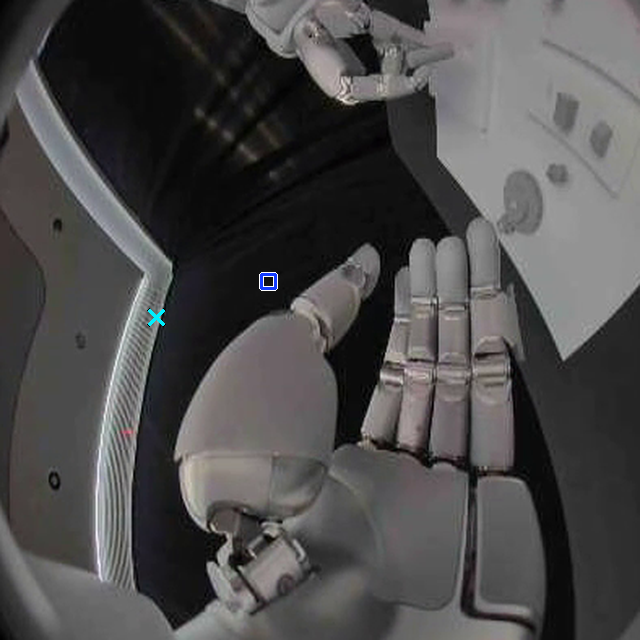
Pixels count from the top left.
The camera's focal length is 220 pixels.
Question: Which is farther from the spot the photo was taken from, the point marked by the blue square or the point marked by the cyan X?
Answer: The point marked by the cyan X.

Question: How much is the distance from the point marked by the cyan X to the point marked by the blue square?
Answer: 0.909 m.

